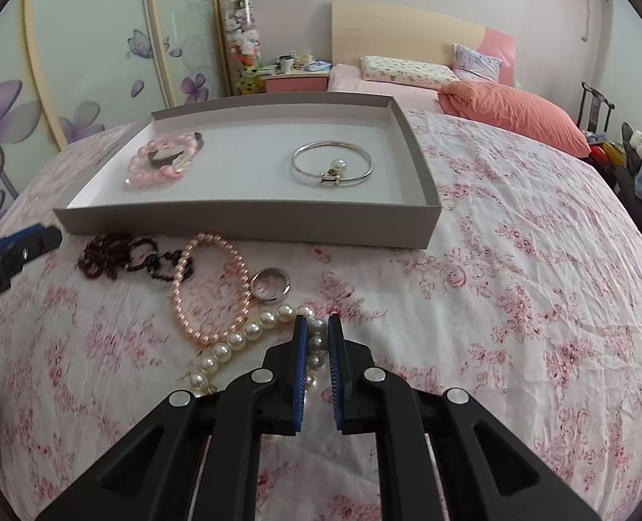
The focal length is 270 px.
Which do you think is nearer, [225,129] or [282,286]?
[282,286]

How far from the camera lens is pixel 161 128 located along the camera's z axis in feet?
0.975

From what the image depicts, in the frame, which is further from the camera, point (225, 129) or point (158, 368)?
point (225, 129)

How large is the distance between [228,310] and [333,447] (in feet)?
0.290

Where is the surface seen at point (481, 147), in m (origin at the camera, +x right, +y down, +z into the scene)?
(0.193, -0.134, 0.259)

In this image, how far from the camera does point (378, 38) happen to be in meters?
1.447

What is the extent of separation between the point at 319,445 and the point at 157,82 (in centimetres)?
172.6

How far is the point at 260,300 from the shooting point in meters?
0.140

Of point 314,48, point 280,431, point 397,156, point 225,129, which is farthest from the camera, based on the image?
point 314,48

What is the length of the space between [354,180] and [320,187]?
0.027 m

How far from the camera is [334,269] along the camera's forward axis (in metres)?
0.155

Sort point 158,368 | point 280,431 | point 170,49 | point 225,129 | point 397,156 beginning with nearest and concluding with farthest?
point 280,431, point 158,368, point 397,156, point 225,129, point 170,49

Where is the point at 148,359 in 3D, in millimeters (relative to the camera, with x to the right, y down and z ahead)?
(-94, 55, 117)

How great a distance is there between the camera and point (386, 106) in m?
0.270

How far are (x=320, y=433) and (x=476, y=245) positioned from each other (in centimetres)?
15.2

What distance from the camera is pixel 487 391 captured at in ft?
0.343

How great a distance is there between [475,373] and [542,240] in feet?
0.463

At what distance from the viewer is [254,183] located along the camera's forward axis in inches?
8.13

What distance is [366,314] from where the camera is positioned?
136 mm

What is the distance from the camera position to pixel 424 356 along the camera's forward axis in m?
0.120

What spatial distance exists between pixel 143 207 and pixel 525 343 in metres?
0.252

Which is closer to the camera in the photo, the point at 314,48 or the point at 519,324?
the point at 519,324

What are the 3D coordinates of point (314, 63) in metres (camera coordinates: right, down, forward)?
(-0.043, -1.452, 1.600)
